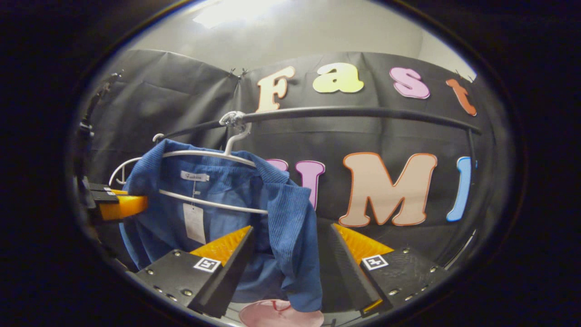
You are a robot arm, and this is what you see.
* **black rail (x, y):** column 354, row 112
